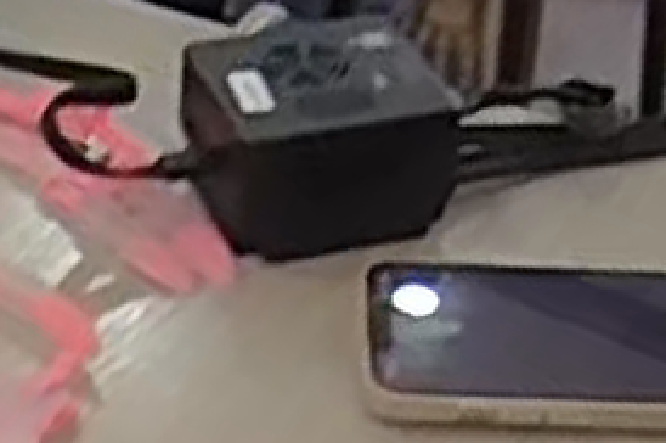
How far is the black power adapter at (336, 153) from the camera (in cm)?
61.5
